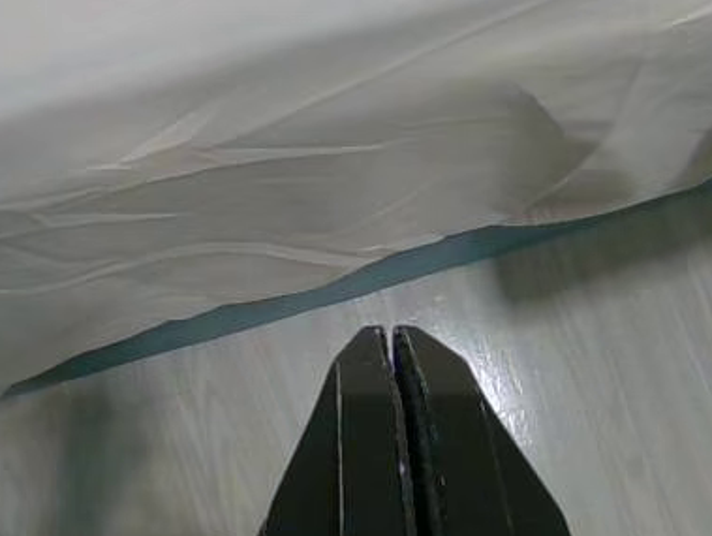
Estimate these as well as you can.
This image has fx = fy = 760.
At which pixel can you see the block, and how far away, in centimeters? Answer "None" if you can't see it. None
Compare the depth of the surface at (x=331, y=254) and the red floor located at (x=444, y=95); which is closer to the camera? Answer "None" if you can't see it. None
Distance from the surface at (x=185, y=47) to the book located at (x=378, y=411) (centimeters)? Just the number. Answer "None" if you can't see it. None
